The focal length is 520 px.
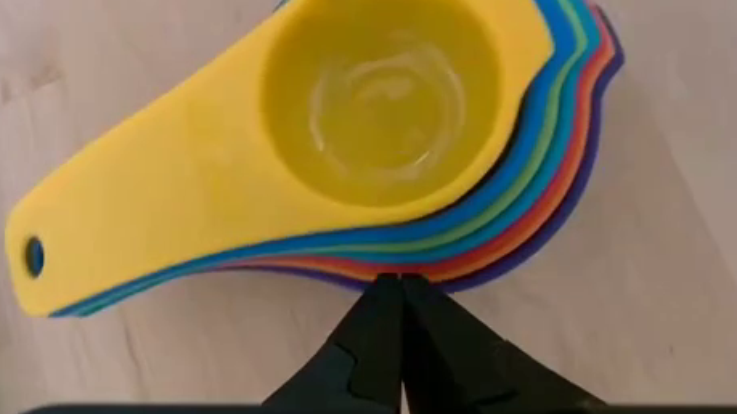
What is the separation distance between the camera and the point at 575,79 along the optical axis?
10.5cm

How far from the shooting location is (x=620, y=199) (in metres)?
0.152

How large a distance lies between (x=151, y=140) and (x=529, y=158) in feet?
0.268

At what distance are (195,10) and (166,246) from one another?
10.5 cm

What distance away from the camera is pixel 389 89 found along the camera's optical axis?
116mm

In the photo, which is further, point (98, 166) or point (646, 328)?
point (646, 328)

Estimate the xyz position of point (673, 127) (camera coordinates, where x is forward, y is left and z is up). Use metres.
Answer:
(0.153, -0.089, 0.023)

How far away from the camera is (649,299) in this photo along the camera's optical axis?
0.147 m

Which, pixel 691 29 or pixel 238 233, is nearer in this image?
pixel 238 233

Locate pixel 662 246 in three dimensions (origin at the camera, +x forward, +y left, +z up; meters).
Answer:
(0.149, -0.083, -0.011)

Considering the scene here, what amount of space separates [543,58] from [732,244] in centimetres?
9.0

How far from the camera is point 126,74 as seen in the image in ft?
0.599

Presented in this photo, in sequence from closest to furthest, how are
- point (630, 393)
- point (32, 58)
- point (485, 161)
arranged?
point (485, 161)
point (630, 393)
point (32, 58)

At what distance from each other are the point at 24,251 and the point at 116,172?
35 mm

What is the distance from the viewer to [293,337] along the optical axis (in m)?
0.160

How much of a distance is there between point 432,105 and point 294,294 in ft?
0.257

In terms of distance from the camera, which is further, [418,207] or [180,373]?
[180,373]

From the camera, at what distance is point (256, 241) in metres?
0.110

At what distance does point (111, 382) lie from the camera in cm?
16.6

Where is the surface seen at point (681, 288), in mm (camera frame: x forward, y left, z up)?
(146, -87, -23)

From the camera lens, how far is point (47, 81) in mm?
187

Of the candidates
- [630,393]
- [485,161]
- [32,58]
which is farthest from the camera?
[32,58]

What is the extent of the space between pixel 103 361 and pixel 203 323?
37mm
